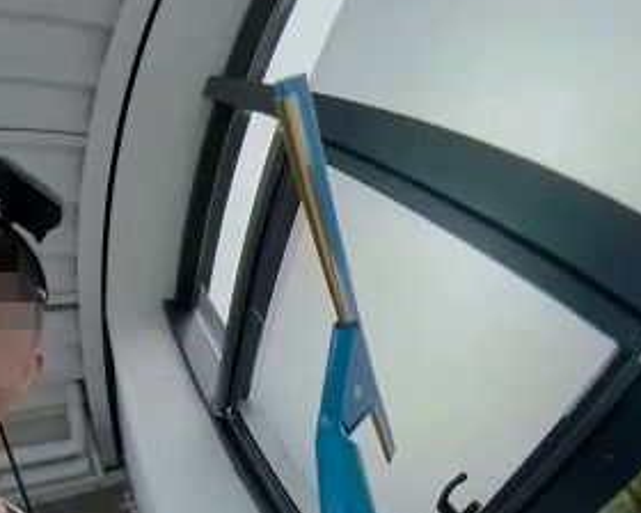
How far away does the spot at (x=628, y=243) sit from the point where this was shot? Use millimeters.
Close to 239 millimeters.

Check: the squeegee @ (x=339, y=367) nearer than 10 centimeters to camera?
No

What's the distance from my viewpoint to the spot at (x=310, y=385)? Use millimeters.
Maybe 834 millimeters.

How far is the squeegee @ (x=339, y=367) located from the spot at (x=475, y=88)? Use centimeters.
Somewhere around 48.5 centimeters.

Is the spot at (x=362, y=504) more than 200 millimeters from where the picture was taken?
No

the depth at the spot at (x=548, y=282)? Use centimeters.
Looks like 32.9 centimeters.

